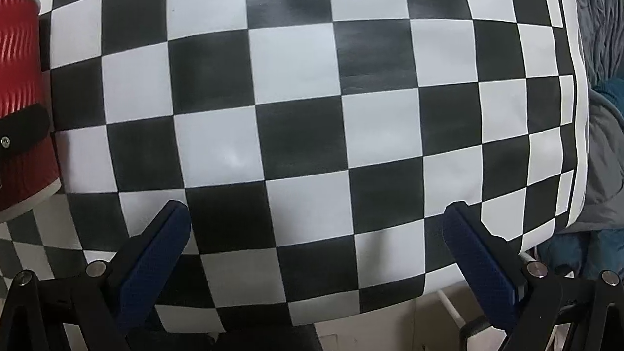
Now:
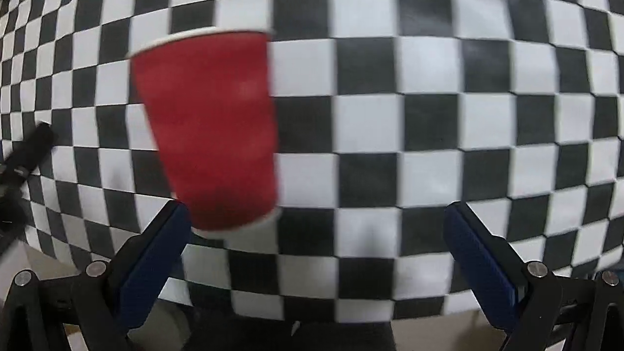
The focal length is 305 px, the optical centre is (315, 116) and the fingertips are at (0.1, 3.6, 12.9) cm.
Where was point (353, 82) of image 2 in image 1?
[122, 36]
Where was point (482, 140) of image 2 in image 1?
[289, 89]
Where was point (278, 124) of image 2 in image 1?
[51, 98]
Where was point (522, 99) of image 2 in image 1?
[350, 28]
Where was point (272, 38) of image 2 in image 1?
[50, 7]
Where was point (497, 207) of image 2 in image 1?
[337, 182]
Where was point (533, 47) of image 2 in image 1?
out of view
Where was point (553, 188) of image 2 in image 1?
[422, 149]
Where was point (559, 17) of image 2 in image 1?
out of view
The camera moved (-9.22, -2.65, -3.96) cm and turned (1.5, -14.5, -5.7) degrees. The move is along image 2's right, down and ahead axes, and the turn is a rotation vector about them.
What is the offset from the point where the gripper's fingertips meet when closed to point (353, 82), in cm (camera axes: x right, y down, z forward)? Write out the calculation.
Same point in image 1: (122, 36)
Lens distortion: too large to triangulate
Depth by eye ≈ 20.7 cm
Right of the camera = (x - centre x) × depth / focal length = (353 - 315) × 20.7 / 305 = 2.6 cm
Down from the camera = (y - centre y) × depth / focal length = (82 - 116) × 20.7 / 305 = -2.3 cm
Offset = (right, down, depth) - fingertips = (2.6, -2.3, 20.7) - (0.1, 3.6, 12.9) = (2.5, -5.9, 7.8) cm
Between the fingers? no
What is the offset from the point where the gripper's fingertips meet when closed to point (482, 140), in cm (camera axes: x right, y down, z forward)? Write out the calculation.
Same point in image 1: (289, 89)
Lens distortion: too large to triangulate
Depth by eye ≈ 19.6 cm
Right of the camera ≈ 12.0 cm
Down from the camera ≈ 1.7 cm
Offset = (right, down, depth) - fingertips = (12.0, 1.7, 19.6) - (0.1, 3.6, 12.9) = (11.9, -1.9, 6.7) cm
Between the fingers? no
